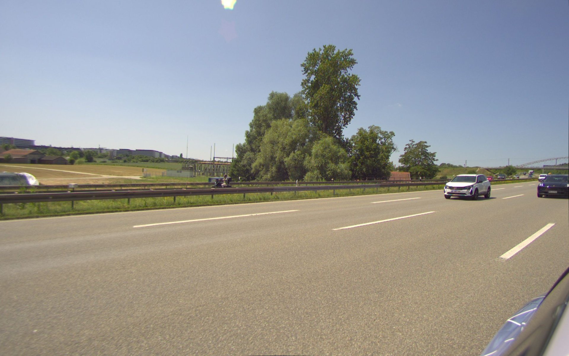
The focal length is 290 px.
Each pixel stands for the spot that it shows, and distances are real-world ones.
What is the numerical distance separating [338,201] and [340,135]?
46.4 m

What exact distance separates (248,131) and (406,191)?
51.4 meters

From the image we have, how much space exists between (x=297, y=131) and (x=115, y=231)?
4871cm

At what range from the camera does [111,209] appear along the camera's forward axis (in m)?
11.6

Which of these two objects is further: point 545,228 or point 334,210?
point 334,210

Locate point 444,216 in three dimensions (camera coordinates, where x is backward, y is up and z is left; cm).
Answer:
(-1059, -145, -590)

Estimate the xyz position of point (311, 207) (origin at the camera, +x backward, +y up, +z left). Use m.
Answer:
(-13.63, -1.45, -1.45)

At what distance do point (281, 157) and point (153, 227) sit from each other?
45.7 meters

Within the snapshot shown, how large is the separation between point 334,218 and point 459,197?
13720mm

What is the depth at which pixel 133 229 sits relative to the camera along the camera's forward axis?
7.94 metres

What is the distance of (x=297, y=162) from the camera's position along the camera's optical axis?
52020 millimetres

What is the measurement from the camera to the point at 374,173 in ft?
210

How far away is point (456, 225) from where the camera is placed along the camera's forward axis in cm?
879

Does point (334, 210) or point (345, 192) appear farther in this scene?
point (345, 192)

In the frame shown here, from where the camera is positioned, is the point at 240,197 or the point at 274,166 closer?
the point at 240,197

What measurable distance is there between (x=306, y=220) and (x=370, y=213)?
3.33m

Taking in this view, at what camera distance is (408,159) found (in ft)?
250

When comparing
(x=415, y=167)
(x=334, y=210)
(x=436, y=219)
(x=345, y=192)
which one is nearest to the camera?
(x=436, y=219)

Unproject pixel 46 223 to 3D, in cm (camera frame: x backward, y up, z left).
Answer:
(-899, -144, 717)

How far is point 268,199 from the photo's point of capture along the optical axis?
55.1 ft

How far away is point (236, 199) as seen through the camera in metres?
16.1

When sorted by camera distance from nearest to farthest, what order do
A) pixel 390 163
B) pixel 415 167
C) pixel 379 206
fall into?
pixel 379 206 → pixel 390 163 → pixel 415 167

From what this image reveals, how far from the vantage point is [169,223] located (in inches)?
352
